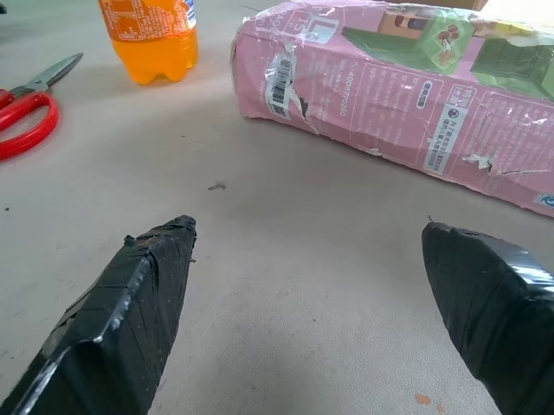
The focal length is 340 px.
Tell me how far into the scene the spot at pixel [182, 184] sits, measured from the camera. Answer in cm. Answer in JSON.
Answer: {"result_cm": 17.6}
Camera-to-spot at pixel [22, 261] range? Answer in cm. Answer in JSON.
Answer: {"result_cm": 14.6}
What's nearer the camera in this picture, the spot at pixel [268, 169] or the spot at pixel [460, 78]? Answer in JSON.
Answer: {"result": "spot at pixel [460, 78]"}
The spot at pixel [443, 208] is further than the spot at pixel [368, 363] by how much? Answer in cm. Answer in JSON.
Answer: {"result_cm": 4.4}
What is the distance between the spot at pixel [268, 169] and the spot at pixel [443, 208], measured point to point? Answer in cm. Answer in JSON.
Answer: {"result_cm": 8.8}
